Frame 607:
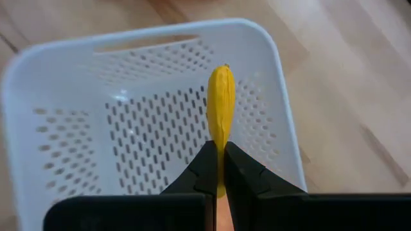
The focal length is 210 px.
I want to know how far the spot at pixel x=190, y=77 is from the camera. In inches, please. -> 7.6
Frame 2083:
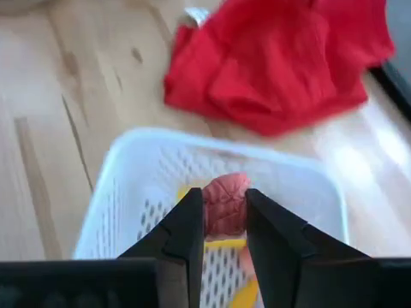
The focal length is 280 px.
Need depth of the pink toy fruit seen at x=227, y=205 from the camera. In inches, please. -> 4.0
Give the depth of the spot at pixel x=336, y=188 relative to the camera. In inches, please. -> 6.9
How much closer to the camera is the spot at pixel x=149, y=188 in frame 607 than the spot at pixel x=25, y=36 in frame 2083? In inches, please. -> 3.7
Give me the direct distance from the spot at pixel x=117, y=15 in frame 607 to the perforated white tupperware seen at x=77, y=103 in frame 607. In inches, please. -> 3.7
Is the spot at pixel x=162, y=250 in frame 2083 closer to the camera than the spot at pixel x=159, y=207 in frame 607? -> no
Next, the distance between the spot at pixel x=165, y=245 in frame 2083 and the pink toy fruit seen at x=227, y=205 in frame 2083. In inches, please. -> 1.7
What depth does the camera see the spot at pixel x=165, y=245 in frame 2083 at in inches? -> 2.5
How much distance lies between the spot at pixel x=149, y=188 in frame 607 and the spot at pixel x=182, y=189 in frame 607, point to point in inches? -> 5.6
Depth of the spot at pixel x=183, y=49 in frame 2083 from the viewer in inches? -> 11.5
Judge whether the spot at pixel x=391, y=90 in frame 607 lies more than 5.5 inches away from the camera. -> yes
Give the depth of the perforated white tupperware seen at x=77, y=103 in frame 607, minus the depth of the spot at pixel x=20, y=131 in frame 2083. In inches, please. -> -3.2
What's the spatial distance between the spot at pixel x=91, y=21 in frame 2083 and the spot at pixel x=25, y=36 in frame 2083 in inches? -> 2.7
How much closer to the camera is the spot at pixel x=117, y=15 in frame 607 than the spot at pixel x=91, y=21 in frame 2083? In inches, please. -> 4.4
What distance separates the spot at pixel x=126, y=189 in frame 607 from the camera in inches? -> 7.3
